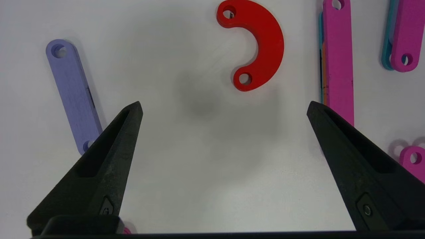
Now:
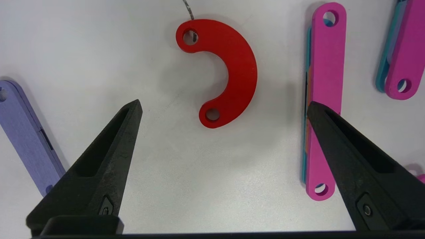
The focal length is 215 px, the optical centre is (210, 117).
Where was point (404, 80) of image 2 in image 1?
[405, 55]
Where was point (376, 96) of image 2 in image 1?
[382, 69]
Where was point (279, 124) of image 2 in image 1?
[301, 94]
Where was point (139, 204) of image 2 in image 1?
[170, 168]
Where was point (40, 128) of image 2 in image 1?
[87, 86]
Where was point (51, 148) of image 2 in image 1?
[94, 106]
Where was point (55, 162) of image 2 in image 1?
[96, 119]
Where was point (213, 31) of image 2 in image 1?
[248, 8]
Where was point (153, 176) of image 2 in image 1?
[186, 139]
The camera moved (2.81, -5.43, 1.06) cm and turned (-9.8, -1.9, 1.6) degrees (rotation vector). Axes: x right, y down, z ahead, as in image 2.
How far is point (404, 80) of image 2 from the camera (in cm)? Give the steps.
In image 1: (405, 55)
Lens distortion: small
Corrected for the turn = (405, 55) rotated by (9.8, 1.9, -1.6) degrees = (431, 3)
Shift in y = 3 - 80 = -77 px
Pixels from centre = 3 - 117 = -114 px
Depth = (focal length * move down - pixels from centre * move ahead) / shift = (215 * (-5.43) - (-114) * 1.06) / (-77) = (-1167.45 - (-120.84)) / (-77) = -1046.61 / (-77) = 13.6 cm
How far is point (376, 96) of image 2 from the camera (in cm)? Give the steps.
In image 1: (382, 69)
Lens distortion: small
Corrected for the turn = (382, 69) rotated by (9.8, 1.9, -1.6) degrees = (403, 21)
Shift in y = 21 - 96 = -75 px
Pixels from centre = 21 - 117 = -96 px
Depth = (focal length * move down - pixels from centre * move ahead) / shift = (215 * (-5.43) - (-96) * 1.06) / (-75) = (-1167.45 - (-101.76)) / (-75) = -1065.69 / (-75) = 14.2 cm
